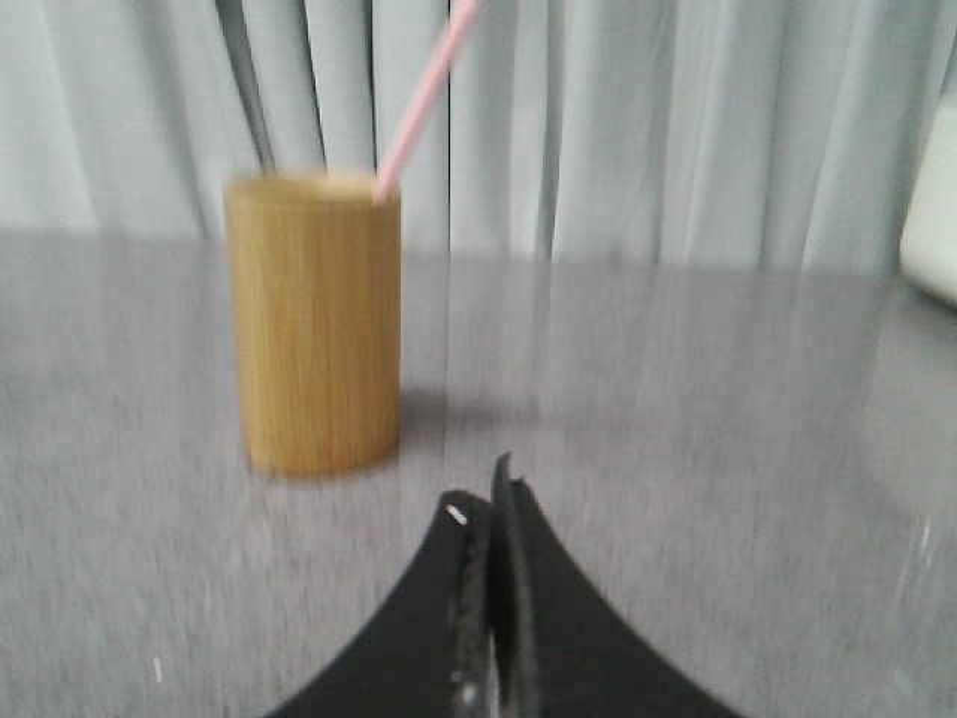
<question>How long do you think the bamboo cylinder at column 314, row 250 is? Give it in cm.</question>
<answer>15.1 cm</answer>
